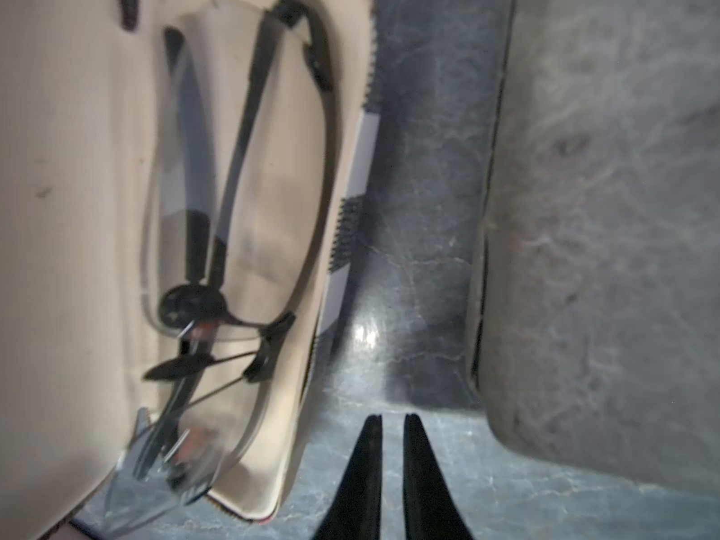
Estimate the distance between the camera and point 391,140.
Answer:
about 7.9 centimetres
Compare point 423,461 with point 380,340: which one is closer to the camera?
Answer:
point 423,461
How far do you reckon point 407,110 is from point 391,140?
Answer:
about 0.8 centimetres
which one closer to camera, point 289,390 or point 407,110?
Answer:
point 407,110
What's the spatial distance between point 423,461 and point 380,340?
Answer:
about 3.5 centimetres
Guess how far point 303,254 is from the lens.
Answer:
about 9.4 centimetres
How far back from the lens is point 343,271?
Answer:
about 9.3 centimetres
Find the real distance, not the image one, between point 343,271 and point 289,390.
Answer:
about 4.6 centimetres
